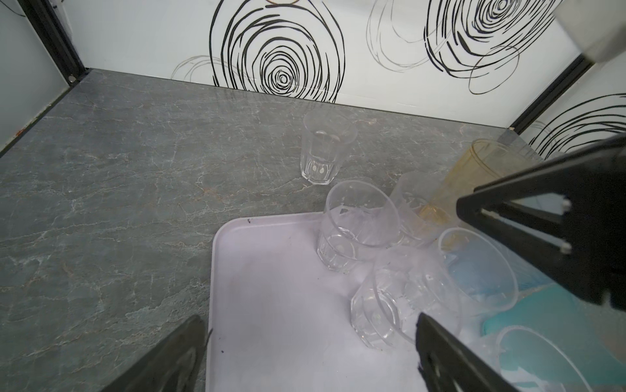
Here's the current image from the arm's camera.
- sideways and vertical correction to aim the gripper at the pale lilac rectangular plastic tray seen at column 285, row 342 (millimetres)? Answer in JSON. Count right and down as positive.
- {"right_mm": -25, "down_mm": 142}
- After a 54 mm push forward along its pointing axis, is the end effector still shy of the pale lilac rectangular plastic tray? Answer in JSON.
- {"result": true}
